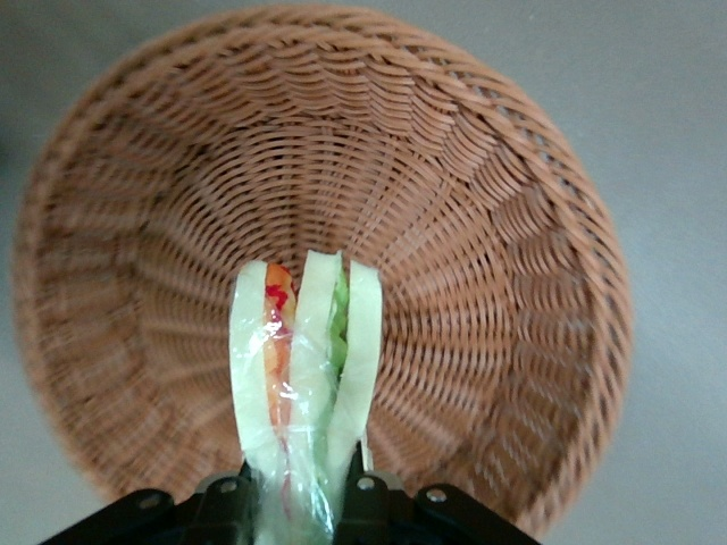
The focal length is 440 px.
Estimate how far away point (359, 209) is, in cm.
22.6
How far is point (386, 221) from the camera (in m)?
0.22
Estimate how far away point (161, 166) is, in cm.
22.5
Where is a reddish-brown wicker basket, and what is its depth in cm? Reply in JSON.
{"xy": [266, 133], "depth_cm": 22.1}
